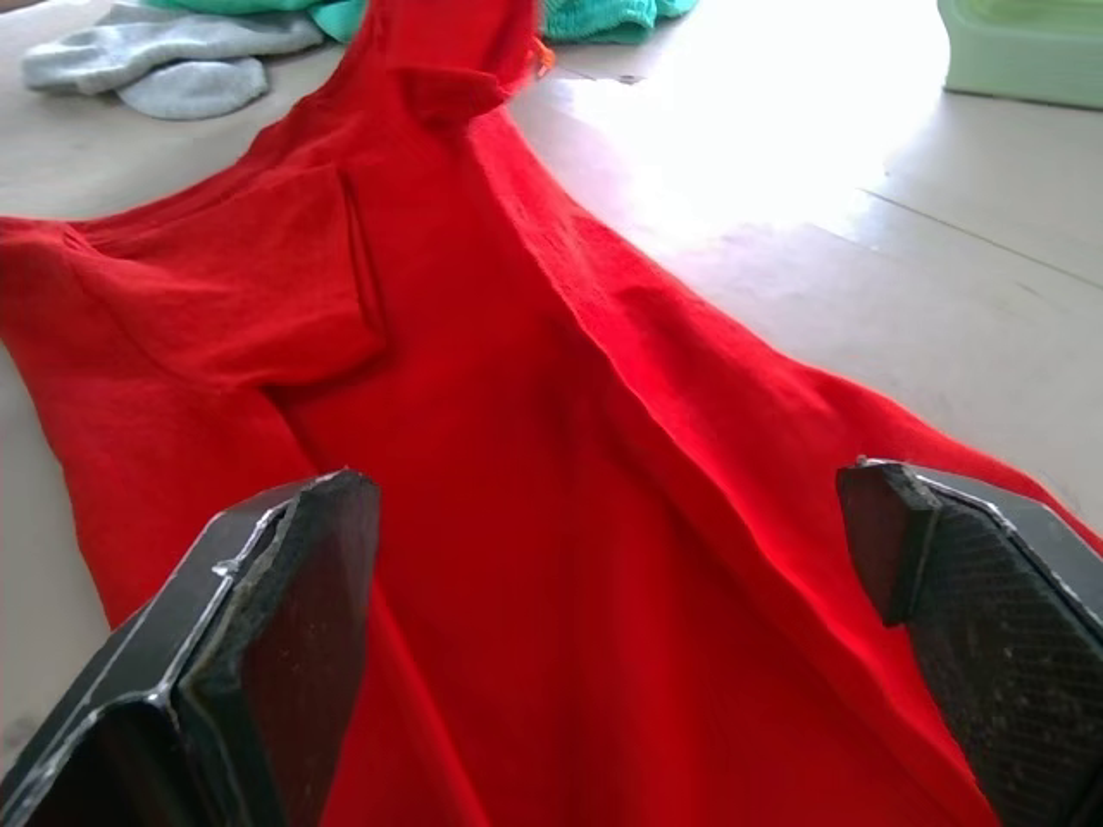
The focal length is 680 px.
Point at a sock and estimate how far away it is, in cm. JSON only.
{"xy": [190, 90], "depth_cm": 36.0}
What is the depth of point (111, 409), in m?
0.19
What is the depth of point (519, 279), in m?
0.20
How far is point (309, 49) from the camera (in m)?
0.41
